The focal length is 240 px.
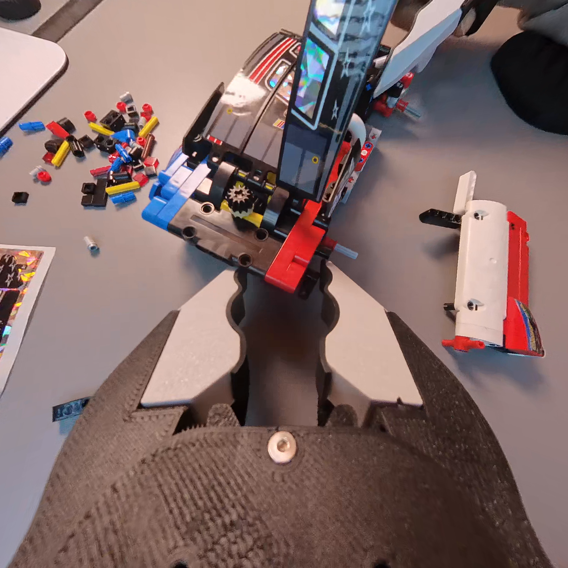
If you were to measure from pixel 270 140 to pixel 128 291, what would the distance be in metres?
0.129

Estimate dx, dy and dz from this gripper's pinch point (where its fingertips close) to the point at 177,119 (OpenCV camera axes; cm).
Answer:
(-9.3, -12.9, 5.4)

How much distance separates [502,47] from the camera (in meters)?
0.241

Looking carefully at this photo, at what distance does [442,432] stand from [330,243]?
4.05 inches

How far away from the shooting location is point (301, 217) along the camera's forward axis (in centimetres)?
12.3

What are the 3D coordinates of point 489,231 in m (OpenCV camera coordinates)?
(0.136, -0.035, 0.158)

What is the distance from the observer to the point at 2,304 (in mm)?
147

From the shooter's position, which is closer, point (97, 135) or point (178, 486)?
point (178, 486)

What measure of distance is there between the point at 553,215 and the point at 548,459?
178 millimetres

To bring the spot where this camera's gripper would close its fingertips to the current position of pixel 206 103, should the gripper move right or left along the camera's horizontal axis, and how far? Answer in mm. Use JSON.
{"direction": "left", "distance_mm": 41}

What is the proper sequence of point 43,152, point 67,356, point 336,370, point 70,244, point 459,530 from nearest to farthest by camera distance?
1. point 459,530
2. point 336,370
3. point 67,356
4. point 70,244
5. point 43,152

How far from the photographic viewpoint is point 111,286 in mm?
158

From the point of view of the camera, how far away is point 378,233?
0.593 ft

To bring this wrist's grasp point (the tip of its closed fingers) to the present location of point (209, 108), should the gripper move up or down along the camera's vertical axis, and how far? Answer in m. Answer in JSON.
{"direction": "up", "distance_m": 0.081}

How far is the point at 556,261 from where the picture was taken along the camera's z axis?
17.9cm

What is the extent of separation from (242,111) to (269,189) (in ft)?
0.141

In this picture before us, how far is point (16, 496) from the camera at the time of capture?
0.121 meters

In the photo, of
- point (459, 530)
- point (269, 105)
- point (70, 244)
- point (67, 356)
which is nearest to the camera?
point (459, 530)

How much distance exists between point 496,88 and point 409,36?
14.1 cm

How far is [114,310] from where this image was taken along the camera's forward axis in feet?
0.504

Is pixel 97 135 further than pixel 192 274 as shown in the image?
Yes

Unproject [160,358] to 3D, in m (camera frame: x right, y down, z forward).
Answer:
(-0.038, 0.023, 0.074)

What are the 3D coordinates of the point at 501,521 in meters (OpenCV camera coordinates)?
(0.040, 0.044, 0.044)

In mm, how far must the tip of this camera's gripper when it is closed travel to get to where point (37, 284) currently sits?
161

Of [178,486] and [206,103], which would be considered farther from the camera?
[206,103]

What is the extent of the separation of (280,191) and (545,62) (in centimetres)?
31.1

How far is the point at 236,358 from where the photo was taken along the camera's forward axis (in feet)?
0.242
